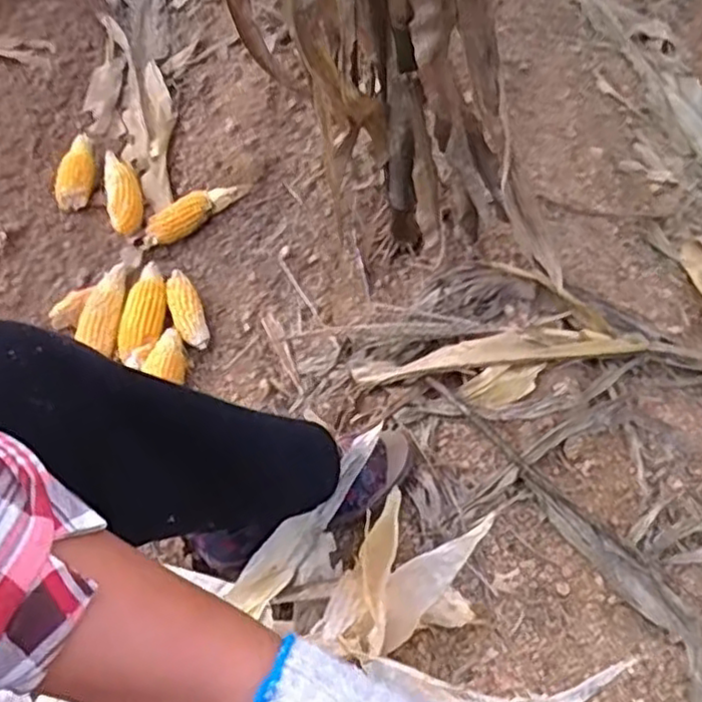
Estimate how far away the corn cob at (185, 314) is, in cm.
88.3
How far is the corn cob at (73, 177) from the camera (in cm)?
100.9
